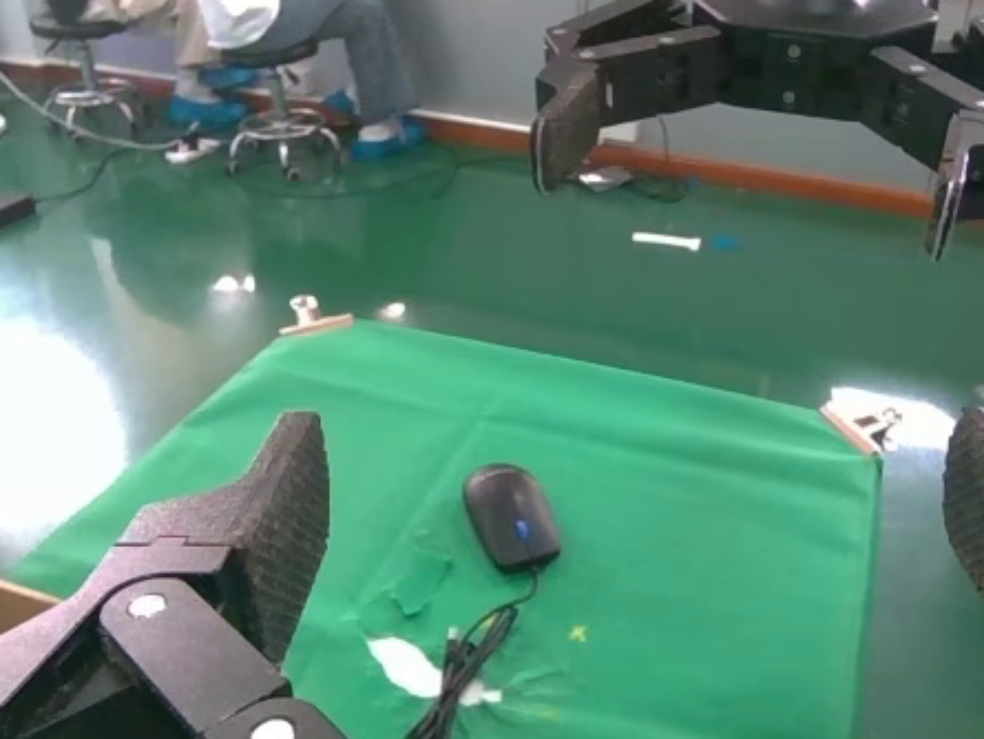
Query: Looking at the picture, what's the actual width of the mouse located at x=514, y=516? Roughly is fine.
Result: Approximately 6 centimetres.
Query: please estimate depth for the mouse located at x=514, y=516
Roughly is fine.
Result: Approximately 70 centimetres.
